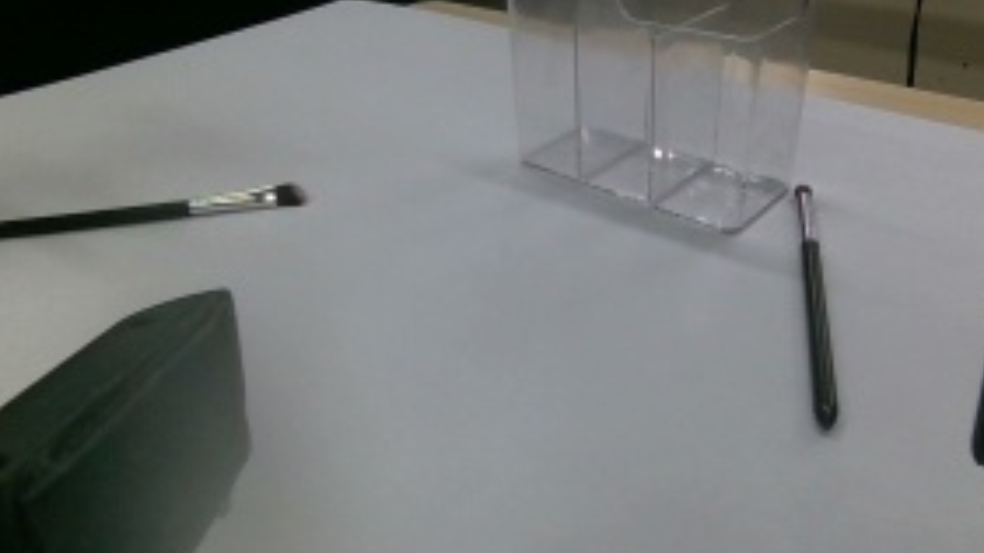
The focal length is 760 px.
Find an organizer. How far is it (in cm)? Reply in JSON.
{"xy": [660, 29], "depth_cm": 29.9}
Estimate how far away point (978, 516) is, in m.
0.201
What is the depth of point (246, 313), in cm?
29.6
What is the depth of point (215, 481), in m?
0.082
